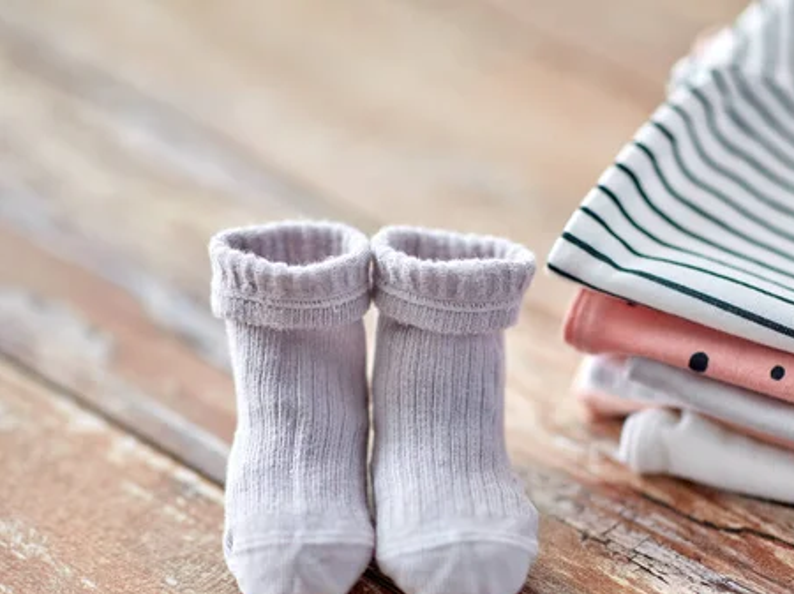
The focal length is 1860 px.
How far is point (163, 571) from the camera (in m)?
0.50
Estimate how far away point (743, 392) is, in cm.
52.7
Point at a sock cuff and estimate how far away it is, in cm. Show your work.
Pixel: (449, 279)
Opposite edges: (374, 270), (526, 289)
Apparent span = sqrt((526 - 374)^2 + (289 - 270)^2) = 153 px
Actual span ≈ 4.0 cm
Distance = focal length * actual span / apparent span = 1860 * 4.0 / 153 = 48.6 cm
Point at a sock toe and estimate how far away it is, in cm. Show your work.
Pixel: (461, 575)
Opposite edges: (389, 577), (526, 571)
Apparent span = sqrt((526 - 389)^2 + (577 - 571)^2) = 137 px
Actual span ≈ 3.5 cm
Distance = focal length * actual span / apparent span = 1860 * 3.5 / 137 = 47.5 cm
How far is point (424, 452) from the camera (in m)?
0.49
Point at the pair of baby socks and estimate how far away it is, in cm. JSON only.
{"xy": [411, 409], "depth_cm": 49.9}
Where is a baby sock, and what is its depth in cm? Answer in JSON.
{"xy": [295, 409], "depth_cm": 49.4}
